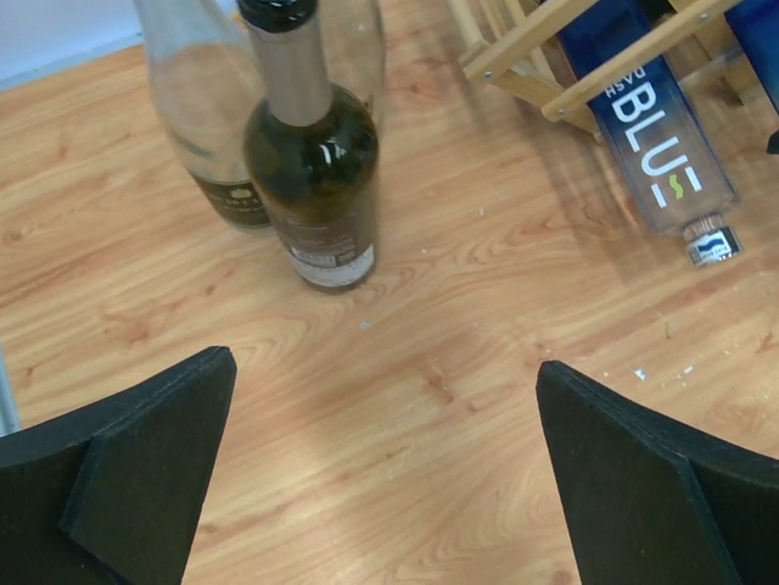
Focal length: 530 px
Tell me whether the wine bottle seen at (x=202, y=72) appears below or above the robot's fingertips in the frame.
The wine bottle seen at (x=202, y=72) appears above the robot's fingertips in the frame.
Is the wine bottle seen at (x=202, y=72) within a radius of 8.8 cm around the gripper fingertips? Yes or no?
No.
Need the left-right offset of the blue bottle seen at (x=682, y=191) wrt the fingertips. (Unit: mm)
I'd say 209 mm to the right.
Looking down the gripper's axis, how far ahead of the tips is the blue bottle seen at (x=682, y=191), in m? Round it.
0.22 m forward.
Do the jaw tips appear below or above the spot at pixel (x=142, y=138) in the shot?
The jaw tips appear below the spot at pixel (x=142, y=138) in the shot.
